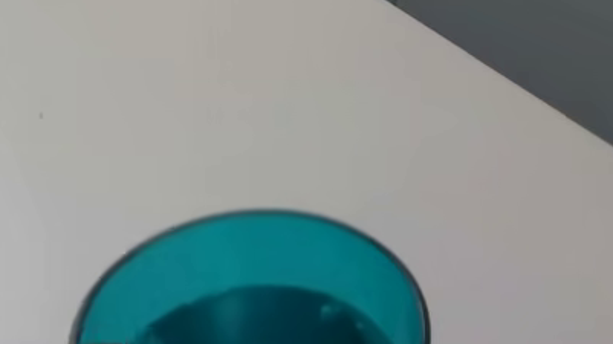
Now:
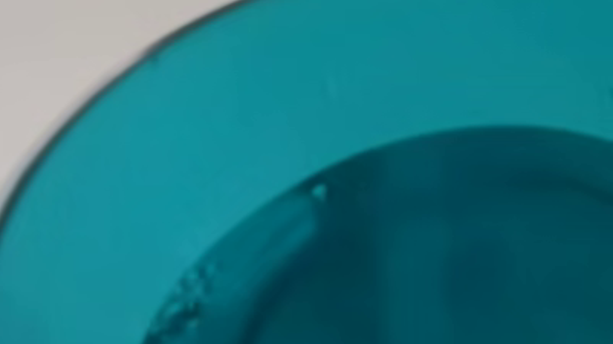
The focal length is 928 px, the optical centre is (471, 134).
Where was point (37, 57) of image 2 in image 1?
out of view
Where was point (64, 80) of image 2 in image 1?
out of view
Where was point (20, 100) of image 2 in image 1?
out of view
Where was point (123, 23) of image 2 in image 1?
out of view
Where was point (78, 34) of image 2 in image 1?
out of view
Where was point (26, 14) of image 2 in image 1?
out of view
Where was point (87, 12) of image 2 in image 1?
out of view
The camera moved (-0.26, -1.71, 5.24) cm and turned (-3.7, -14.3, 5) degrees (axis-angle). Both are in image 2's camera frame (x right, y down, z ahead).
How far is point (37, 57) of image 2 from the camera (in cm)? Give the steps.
In image 1: out of view, so can't triangulate
Depth by eye ≈ 37.0 cm
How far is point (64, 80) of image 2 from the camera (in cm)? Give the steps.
In image 1: out of view, so can't triangulate
Depth by eye ≈ 35.7 cm
